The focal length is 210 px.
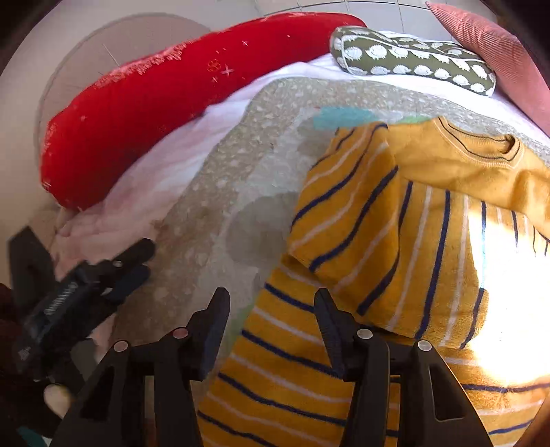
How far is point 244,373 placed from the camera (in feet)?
0.419

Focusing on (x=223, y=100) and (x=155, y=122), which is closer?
(x=155, y=122)

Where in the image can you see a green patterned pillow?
(413, 58)

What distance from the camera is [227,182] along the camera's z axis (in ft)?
0.809

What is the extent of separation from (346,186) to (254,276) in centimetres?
10.5

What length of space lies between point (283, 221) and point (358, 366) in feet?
0.491

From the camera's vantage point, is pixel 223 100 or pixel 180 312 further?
pixel 223 100

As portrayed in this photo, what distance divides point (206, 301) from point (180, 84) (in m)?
0.435

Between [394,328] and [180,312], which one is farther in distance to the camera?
[180,312]

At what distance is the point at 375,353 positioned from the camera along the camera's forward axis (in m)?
0.062

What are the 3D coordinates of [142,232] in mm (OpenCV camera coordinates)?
(-182, -7, 260)

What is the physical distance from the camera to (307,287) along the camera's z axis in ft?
0.500

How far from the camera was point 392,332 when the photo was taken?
0.357 ft

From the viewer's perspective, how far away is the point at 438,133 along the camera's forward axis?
0.552 feet

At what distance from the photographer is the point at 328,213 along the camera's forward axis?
148 mm

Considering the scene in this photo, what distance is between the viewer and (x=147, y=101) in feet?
1.065

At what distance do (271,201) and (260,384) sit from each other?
0.545 feet

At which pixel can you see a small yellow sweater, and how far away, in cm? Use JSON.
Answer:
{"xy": [395, 248], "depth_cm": 11.7}

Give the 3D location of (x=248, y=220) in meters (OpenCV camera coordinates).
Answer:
(-0.022, -0.017, 0.210)

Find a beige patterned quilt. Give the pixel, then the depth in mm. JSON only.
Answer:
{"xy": [220, 179], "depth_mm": 253}
